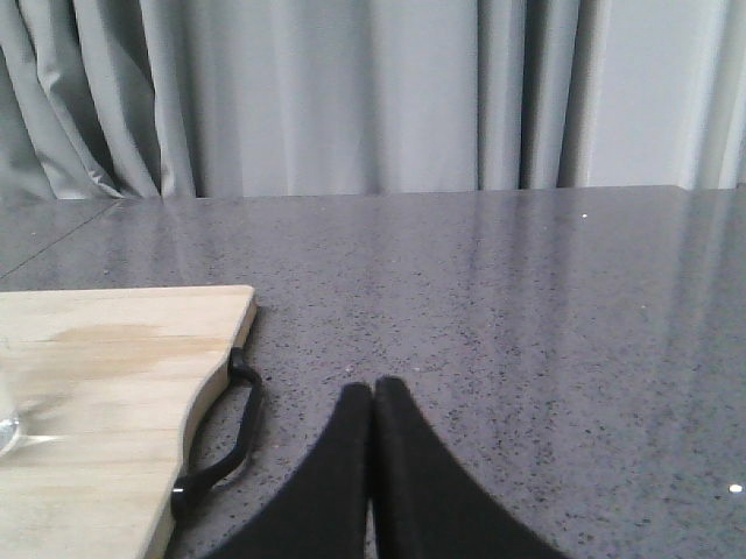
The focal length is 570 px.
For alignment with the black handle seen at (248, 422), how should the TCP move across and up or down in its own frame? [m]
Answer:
Left by 0.06m, down by 0.09m.
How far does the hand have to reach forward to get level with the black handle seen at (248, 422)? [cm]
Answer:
~12cm.
